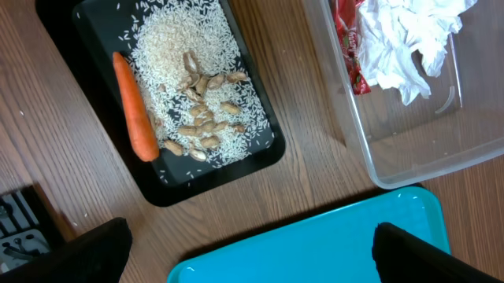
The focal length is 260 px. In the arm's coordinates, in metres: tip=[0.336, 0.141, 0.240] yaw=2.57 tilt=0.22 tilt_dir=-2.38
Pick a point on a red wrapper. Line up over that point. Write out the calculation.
Red wrapper: at (359, 85)
Where the gripper would land: (242, 123)
Offset right in the image ≈ 0.127 m
Offset up in the image ≈ 0.050 m
Image right, in the arm's axes = (cos(yaw), sin(yaw)) = (cos(2.57), sin(2.57)) = (-0.841, 0.541)
Image up, in the arm's axes = (-sin(yaw), cos(yaw)) = (-0.541, -0.841)
Move = offset right × image right + offset up × image up = 0.127 × (-0.841, 0.541) + 0.050 × (-0.541, -0.841) = (-0.134, 0.027) m
New position = tip + move = (0.336, 0.141) + (-0.134, 0.027) = (0.202, 0.168) m
Distance to move = √((-0.134)² + 0.027²) = 0.137 m
Lined up before the move (within 0.02 m)? 0.137 ≥ 0.02, so no
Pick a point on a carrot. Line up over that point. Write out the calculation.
Carrot: at (142, 137)
Where the gripper would land: (242, 123)
Offset right in the image ≈ -0.121 m
Offset up in the image ≈ -0.013 m
Image right, in the arm's axes = (cos(yaw), sin(yaw)) = (cos(2.57), sin(2.57)) = (-0.841, 0.541)
Image up, in the arm's axes = (-sin(yaw), cos(yaw)) = (-0.541, -0.841)
Move = offset right × image right + offset up × image up = -0.121 × (-0.841, 0.541) + (-0.013) × (-0.541, -0.841) = (0.109, -0.055) m
New position = tip + move = (0.336, 0.141) + (0.109, -0.055) = (0.445, 0.086) m
Distance to move = √(0.109² + (-0.055)²) = 0.122 m
Lined up before the move (within 0.02 m)? 0.122 ≥ 0.02, so no
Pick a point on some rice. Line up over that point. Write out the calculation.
Rice: at (183, 27)
Where the gripper would land: (242, 123)
Offset right in the image ≈ -0.069 m
Offset up in the image ≈ 0.113 m
Image right, in the arm's axes = (cos(yaw), sin(yaw)) = (cos(2.57), sin(2.57)) = (-0.841, 0.541)
Image up, in the arm's axes = (-sin(yaw), cos(yaw)) = (-0.541, -0.841)
Move = offset right × image right + offset up × image up = -0.069 × (-0.841, 0.541) + 0.113 × (-0.541, -0.841) = (-0.003, -0.132) m
New position = tip + move = (0.336, 0.141) + (-0.003, -0.132) = (0.333, 0.009) m
Distance to move = √((-0.003)² + (-0.132)²) = 0.132 m
Lined up before the move (within 0.02 m)? 0.132 ≥ 0.02, so no
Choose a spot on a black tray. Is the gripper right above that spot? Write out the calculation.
Black tray: at (87, 53)
Where the gripper would land: (242, 123)
Offset right in the image ≈ -0.185 m
Offset up in the image ≈ 0.084 m
Image right, in the arm's axes = (cos(yaw), sin(yaw)) = (cos(2.57), sin(2.57)) = (-0.841, 0.541)
Image up, in the arm's axes = (-sin(yaw), cos(yaw)) = (-0.541, -0.841)
Move = offset right × image right + offset up × image up = -0.185 × (-0.841, 0.541) + 0.084 × (-0.541, -0.841) = (0.110, -0.171) m
New position = tip + move = (0.336, 0.141) + (0.110, -0.171) = (0.446, -0.030) m
Distance to move = √(0.110² + (-0.171)²) = 0.203 m
Lined up (within 0.02 m)? 0.203 ≥ 0.02, so no
